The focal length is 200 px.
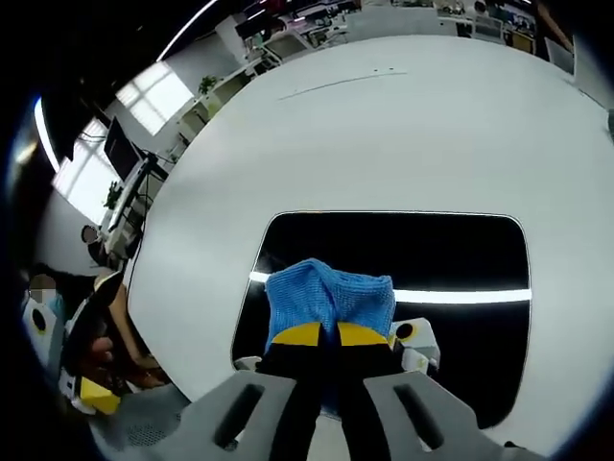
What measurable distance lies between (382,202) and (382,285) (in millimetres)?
82

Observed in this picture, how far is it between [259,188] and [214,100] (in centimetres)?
390.5

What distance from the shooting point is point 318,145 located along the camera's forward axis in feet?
0.777

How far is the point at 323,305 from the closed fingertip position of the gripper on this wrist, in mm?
27

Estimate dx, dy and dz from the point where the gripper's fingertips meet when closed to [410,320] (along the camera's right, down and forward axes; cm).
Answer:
(4.6, -0.1, -1.9)

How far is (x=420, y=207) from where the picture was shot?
0.145 metres

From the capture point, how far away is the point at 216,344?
15.9 centimetres

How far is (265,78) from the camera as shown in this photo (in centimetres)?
70.3

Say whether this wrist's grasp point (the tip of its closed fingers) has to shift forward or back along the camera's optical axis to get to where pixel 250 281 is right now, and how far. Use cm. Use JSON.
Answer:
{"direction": "forward", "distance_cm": 4.7}

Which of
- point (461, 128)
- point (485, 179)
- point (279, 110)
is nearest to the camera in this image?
point (485, 179)

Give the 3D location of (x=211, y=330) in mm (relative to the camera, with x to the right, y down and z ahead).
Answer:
(-110, 99, 169)

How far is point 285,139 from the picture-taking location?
0.279 m

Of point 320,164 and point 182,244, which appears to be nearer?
point 320,164

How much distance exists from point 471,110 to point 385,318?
0.897 ft

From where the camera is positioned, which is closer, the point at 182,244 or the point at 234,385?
the point at 234,385

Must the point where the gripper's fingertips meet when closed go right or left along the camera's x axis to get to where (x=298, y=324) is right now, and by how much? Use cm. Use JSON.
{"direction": "left", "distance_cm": 2.3}

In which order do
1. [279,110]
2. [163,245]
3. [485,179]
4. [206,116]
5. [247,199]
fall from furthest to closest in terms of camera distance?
[206,116], [279,110], [163,245], [247,199], [485,179]

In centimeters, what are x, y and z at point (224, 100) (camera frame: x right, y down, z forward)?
(-173.4, -244.8, 279.9)

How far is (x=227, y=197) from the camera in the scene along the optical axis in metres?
0.266

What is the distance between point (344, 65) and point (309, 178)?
43.2 centimetres

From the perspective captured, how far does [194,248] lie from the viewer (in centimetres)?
24.5

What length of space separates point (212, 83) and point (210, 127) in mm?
3934

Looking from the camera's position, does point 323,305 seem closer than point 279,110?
Yes

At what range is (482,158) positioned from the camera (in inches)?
5.45

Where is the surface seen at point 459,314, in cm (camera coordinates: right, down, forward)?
(8.7, 5.0, 9.6)

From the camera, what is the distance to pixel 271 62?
8.683 feet

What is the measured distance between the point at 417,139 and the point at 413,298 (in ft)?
0.531
